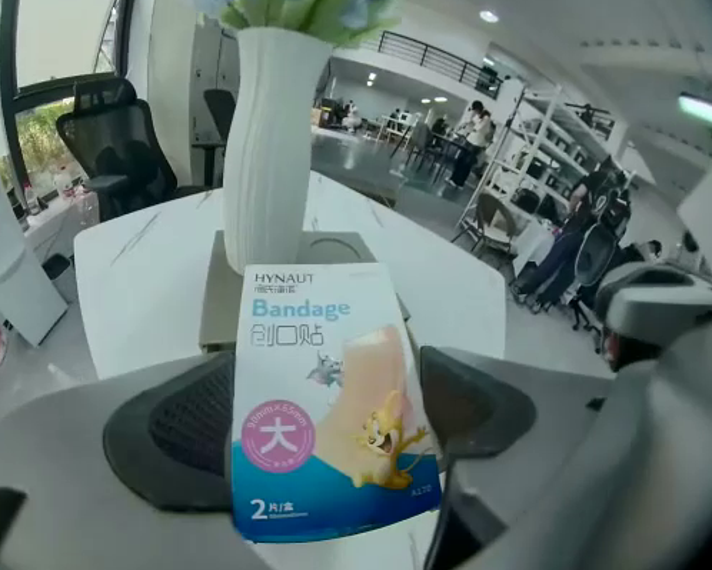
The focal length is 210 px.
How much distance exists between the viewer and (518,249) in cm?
211.9

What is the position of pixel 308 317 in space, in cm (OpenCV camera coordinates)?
(-2.2, 1.6, 9.9)

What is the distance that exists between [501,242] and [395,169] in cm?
212.4

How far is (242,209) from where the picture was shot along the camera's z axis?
18.3cm

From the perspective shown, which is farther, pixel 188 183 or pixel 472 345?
pixel 188 183

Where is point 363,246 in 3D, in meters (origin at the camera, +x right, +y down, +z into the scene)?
(0.014, -0.066, 0.364)

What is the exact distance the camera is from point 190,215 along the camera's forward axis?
1.143 feet

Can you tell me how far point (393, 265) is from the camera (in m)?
0.436

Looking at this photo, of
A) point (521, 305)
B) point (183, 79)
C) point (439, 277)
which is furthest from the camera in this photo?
point (521, 305)

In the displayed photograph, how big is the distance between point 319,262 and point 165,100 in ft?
5.899

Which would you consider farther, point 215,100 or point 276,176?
point 215,100

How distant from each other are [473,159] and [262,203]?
4244 millimetres

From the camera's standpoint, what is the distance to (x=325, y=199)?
0.559 m

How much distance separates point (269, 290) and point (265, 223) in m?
0.126

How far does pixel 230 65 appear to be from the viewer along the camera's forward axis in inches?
39.22

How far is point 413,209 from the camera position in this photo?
8.688 feet

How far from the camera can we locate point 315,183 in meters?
0.616

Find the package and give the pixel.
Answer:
(326, 399)
